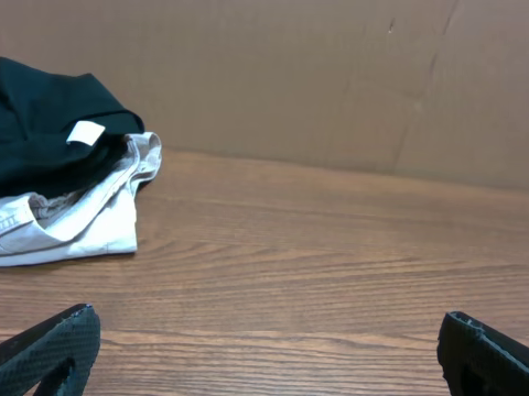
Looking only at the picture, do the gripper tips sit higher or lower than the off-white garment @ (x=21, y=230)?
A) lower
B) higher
A)
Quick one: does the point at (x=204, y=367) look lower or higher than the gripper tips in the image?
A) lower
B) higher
A)
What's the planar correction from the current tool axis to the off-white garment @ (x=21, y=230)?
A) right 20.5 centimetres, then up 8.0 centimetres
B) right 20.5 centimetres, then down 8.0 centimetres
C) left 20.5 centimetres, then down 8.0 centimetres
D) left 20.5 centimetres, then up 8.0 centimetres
C)
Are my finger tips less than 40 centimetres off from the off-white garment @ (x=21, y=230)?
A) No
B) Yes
B)
